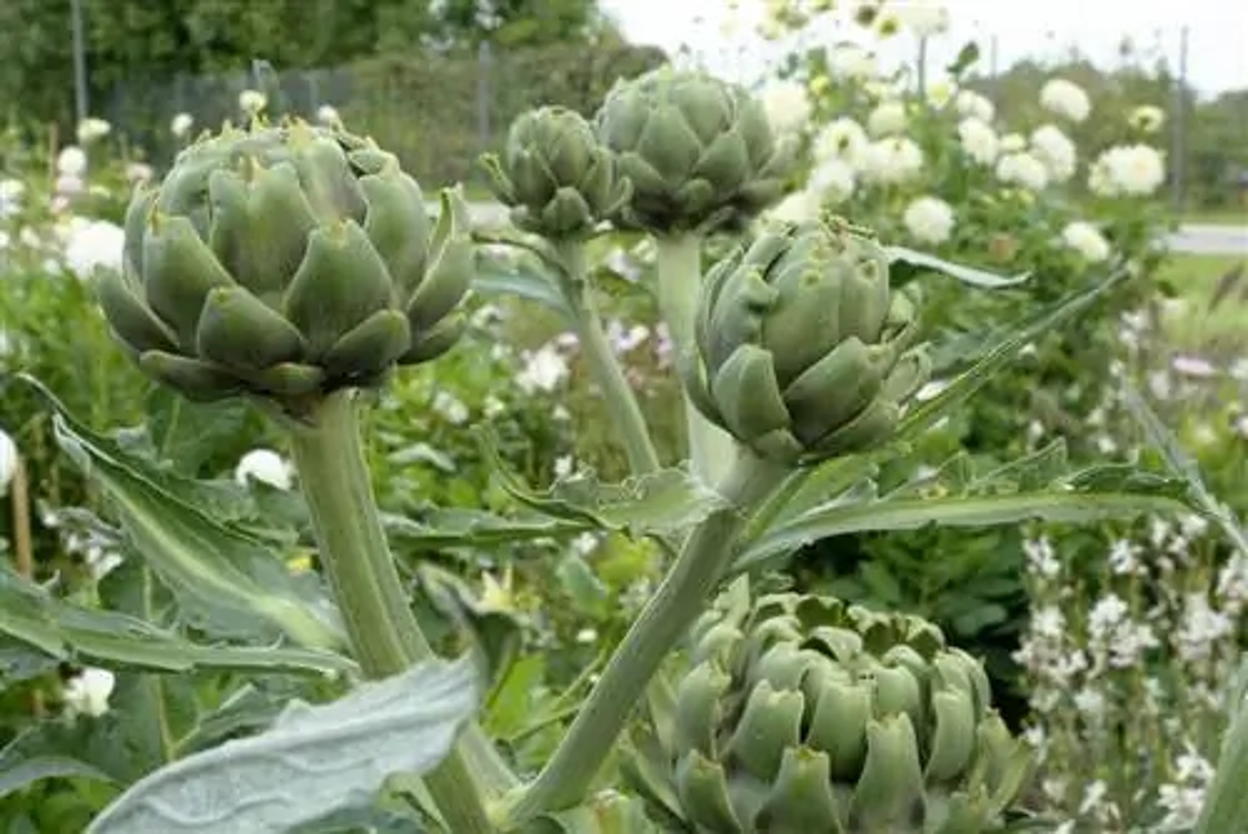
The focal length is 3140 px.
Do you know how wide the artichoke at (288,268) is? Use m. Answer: 0.108
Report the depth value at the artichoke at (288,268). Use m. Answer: 0.900
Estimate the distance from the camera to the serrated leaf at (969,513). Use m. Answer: 0.992
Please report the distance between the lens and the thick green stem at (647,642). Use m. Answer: 0.936
